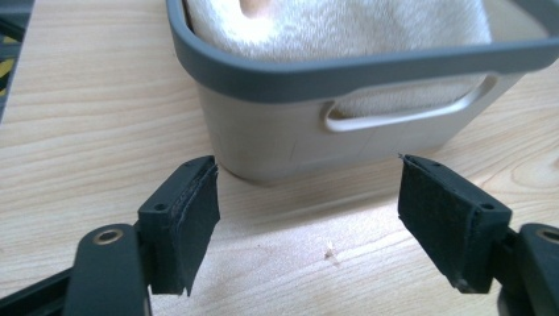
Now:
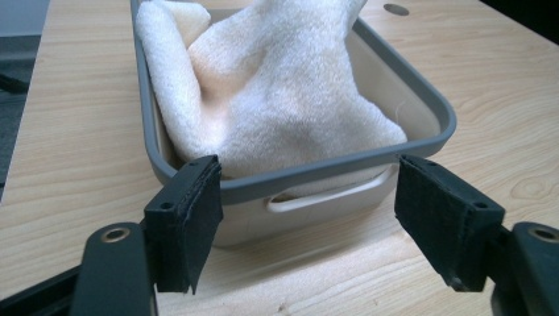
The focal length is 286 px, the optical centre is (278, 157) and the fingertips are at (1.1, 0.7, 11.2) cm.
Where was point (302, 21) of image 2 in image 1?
out of view
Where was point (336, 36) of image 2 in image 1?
out of view
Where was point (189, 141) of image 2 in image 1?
[225, 28]
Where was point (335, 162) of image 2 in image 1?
[425, 55]
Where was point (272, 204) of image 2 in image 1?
[329, 120]
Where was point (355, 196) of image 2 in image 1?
[424, 126]
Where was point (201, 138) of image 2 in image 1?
[241, 23]
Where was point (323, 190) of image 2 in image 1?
[392, 110]
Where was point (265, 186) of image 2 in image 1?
[328, 80]
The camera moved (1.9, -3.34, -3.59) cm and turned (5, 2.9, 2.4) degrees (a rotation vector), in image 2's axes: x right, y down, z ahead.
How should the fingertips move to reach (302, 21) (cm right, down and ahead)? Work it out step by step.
Same point in image 1: out of view, so can't triangulate
Depth ≈ 14.9 cm
Right of the camera = (x − centre x) × depth ÷ focal length = (302 − 278) × 14.9 ÷ 286 = 1.3 cm
Down from the camera = (y − centre y) × depth ÷ focal length = (21 − 157) × 14.9 ÷ 286 = -7.1 cm
Offset = (right, down, depth) − fingertips = (1.3, -7.1, 14.9) − (1.1, 0.7, 11.2) = (0.2, -7.8, 3.7) cm
Would the fingertips close on that exact spot? no
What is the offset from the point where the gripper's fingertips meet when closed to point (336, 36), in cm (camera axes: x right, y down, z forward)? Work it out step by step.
Same point in image 1: out of view, so can't triangulate
Depth ≈ 14.4 cm
Right of the camera = (x − centre x) × depth ÷ focal length = (336 − 278) × 14.4 ÷ 286 = 2.9 cm
Down from the camera = (y − centre y) × depth ÷ focal length = (36 − 157) × 14.4 ÷ 286 = -6.1 cm
Offset = (right, down, depth) − fingertips = (2.9, -6.1, 14.4) − (1.1, 0.7, 11.2) = (1.8, -6.8, 3.2) cm
Would the fingertips close on that exact spot? no
